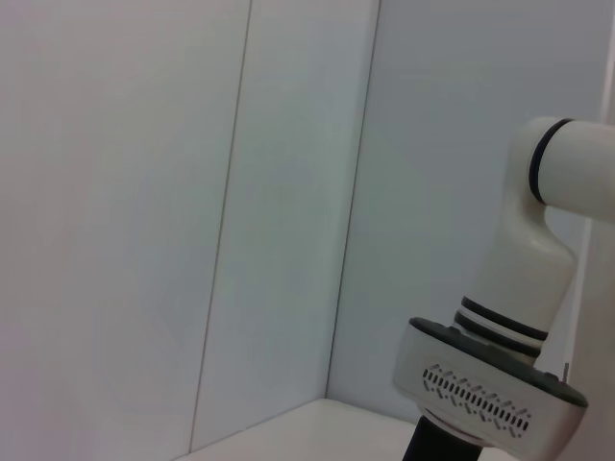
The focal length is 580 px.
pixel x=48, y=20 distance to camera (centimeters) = 48.2
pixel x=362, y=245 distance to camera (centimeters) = 105.3
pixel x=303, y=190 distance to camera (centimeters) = 90.0
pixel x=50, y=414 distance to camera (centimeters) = 53.9
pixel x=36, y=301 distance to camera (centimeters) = 50.8
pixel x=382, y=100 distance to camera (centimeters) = 104.6
